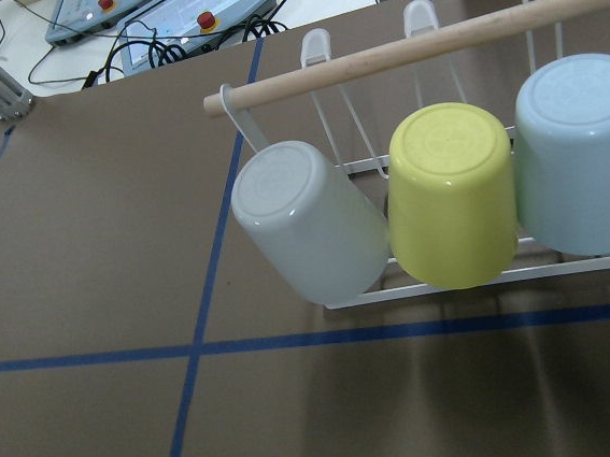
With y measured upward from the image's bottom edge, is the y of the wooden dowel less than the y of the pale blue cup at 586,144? no
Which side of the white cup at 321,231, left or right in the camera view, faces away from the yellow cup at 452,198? left
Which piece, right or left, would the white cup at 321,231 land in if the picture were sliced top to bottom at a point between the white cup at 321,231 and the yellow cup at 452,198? left
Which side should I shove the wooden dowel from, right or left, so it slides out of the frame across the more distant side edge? right
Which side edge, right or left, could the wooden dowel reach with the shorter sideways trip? right
